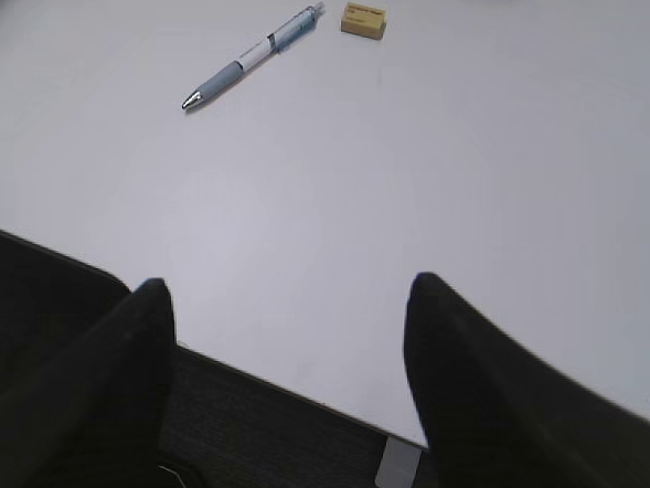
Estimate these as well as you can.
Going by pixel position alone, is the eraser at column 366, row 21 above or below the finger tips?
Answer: The eraser at column 366, row 21 appears above the finger tips in the frame.
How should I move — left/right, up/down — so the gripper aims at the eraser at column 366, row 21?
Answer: Move the gripper 6.4 centimeters to the right and 2.8 centimeters up.
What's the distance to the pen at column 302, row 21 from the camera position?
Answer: It's about 42.6 centimeters away.
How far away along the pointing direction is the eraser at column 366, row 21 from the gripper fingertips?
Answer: About 34.5 centimeters.
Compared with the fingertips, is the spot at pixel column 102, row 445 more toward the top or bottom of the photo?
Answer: The spot at pixel column 102, row 445 is closer to the bottom edge than the fingertips.
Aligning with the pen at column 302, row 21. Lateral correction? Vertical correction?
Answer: The move is 1.4 centimeters to the right and 2.8 centimeters up.
